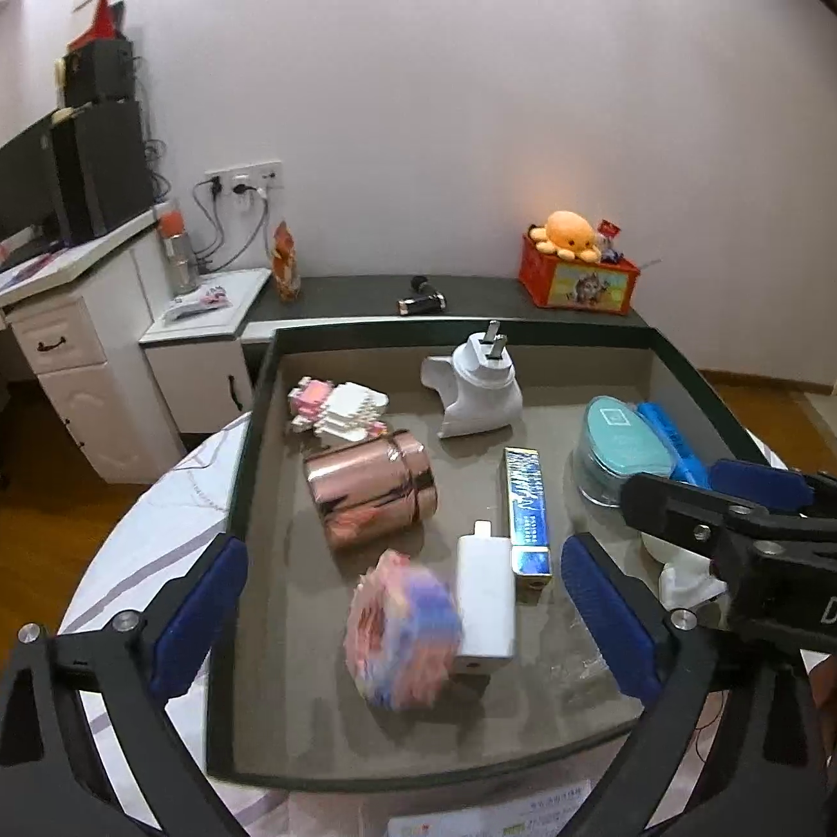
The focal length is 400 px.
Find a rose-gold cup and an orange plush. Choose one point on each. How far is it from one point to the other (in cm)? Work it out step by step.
Rose-gold cup: at (376, 487), depth ≈ 16.5 cm
Orange plush: at (569, 236), depth ≈ 92.5 cm
Difference in the image plane ≈ 71.3 cm
Depth difference = 92.5 - 16.5 = 76.0 cm
Total distance = sqrt(difference in the image plane^2 + depth difference^2) = sqrt(71.3^2 + 76.0^2) = 104.2 cm
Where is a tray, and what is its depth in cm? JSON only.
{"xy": [286, 713], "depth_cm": 12.8}
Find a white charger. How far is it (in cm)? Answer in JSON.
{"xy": [483, 556], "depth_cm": 14.5}
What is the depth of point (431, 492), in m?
0.174
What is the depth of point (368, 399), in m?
0.233
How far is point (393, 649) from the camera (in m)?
0.111
